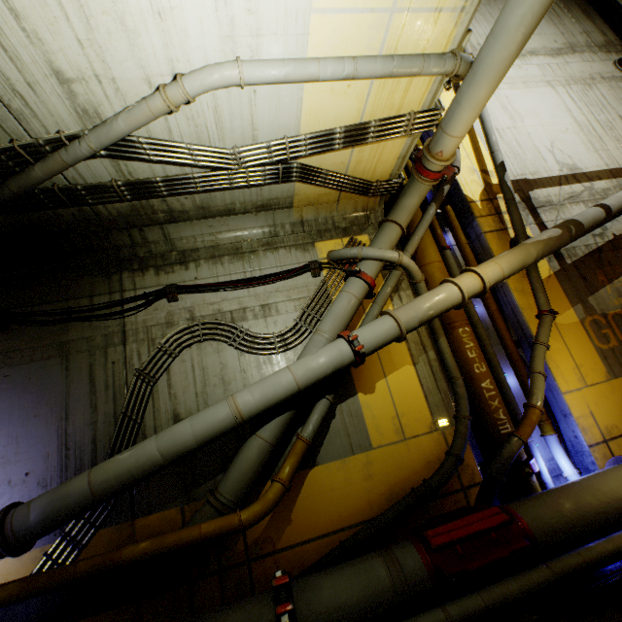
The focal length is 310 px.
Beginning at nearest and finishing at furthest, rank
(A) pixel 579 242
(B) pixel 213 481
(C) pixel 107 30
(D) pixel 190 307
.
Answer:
1. (C) pixel 107 30
2. (B) pixel 213 481
3. (D) pixel 190 307
4. (A) pixel 579 242

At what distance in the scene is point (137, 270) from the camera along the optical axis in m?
6.44

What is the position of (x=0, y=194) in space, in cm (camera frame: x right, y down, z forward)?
(-458, -171, 459)

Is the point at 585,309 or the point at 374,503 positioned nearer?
the point at 374,503

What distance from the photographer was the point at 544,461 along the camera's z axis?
648cm

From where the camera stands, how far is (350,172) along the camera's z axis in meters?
6.32

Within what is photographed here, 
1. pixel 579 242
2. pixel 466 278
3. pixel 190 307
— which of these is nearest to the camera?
pixel 466 278

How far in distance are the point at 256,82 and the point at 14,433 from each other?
6667mm

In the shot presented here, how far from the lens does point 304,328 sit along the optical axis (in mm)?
6332

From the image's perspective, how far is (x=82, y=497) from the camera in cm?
401

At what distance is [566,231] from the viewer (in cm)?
651

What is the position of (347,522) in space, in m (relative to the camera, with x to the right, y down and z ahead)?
(0.62, 3.61, 5.30)

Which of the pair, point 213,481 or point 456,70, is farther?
point 213,481

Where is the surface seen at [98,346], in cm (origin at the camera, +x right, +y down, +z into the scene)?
(-398, 67, 583)

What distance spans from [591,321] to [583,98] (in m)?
8.18

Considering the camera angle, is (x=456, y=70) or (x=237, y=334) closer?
(x=456, y=70)

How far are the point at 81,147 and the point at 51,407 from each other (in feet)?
14.1

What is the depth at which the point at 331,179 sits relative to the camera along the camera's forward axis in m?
6.20

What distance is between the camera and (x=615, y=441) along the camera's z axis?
633cm

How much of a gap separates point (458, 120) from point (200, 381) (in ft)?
20.8

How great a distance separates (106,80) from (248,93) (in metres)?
1.73

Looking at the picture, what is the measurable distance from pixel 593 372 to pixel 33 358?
11.3 meters

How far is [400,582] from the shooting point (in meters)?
4.04
